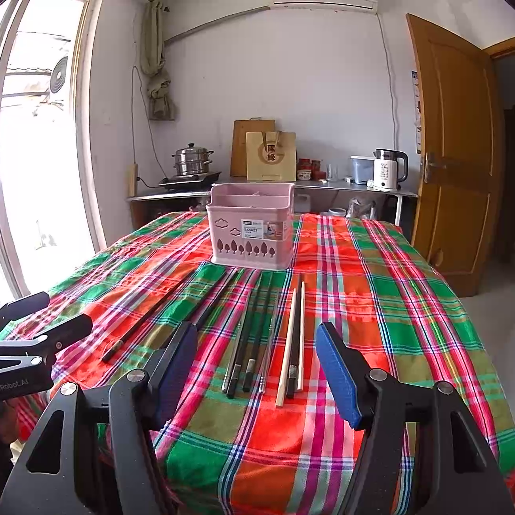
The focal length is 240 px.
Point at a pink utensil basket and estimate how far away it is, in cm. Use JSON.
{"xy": [250, 215], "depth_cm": 40.0}
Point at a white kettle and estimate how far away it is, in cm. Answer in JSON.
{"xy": [387, 178], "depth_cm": 114.5}
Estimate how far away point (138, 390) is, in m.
0.066
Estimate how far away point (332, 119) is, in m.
1.449
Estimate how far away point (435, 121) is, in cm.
92.2
